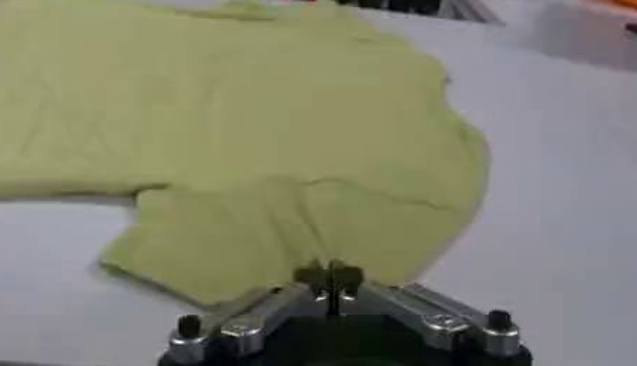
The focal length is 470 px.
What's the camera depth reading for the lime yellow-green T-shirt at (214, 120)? 368 mm
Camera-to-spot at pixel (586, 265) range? 280 mm
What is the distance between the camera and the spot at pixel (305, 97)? 416 mm
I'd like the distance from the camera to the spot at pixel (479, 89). 490 mm
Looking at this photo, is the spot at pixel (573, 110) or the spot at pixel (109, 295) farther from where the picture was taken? the spot at pixel (573, 110)
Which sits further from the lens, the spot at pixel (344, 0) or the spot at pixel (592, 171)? the spot at pixel (344, 0)
